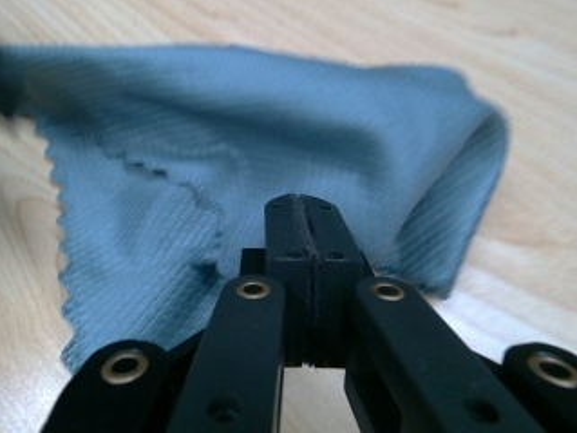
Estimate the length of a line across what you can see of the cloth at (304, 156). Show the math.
True size ≈ 14.9 cm
Edge pixels: (61, 204), (502, 118)
Apparent size = sqrt((502 - 61)^2 + (204 - 118)^2) = 449 px
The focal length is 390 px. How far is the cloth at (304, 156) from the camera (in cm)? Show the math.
Distance from the camera = focal length * true size / apparent size = 390 * 14.9 / 449 = 12.9 cm
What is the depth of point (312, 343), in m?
0.078
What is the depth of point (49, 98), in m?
0.150
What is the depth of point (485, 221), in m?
0.147
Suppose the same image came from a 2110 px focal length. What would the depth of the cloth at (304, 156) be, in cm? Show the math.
Distance from the camera = focal length * true size / apparent size = 2110 * 14.9 / 449 = 70.0 cm
